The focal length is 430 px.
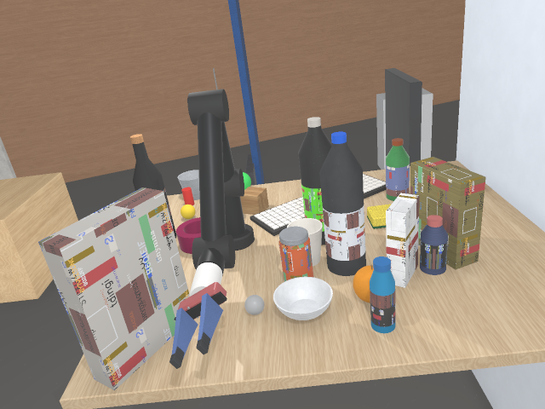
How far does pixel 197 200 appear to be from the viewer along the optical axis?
1439 mm

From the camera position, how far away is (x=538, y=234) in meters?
1.008

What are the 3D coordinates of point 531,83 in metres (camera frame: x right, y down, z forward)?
(0.597, -0.278, 0.997)

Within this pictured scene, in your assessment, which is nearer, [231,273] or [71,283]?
[71,283]

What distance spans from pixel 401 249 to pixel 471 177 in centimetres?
20.0

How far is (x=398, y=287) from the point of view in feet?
2.942

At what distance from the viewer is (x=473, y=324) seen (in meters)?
0.777

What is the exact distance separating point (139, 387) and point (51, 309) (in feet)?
5.820

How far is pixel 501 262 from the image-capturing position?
36.69 inches

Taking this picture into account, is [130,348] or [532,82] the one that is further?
[532,82]

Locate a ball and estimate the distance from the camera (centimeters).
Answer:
[254, 304], 85.3 centimeters

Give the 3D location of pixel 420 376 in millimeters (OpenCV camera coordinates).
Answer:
(539, 626, 1578)

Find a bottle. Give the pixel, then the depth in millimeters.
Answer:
(343, 209), 885 millimeters

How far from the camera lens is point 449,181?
871 millimetres

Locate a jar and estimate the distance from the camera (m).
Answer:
[295,253], 0.896 m

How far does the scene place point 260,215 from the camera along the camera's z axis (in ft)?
4.082

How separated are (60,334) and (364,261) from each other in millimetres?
1696

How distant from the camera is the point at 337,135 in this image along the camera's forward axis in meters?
0.852

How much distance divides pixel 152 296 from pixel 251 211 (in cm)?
54.6

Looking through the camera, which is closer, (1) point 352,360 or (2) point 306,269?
(1) point 352,360
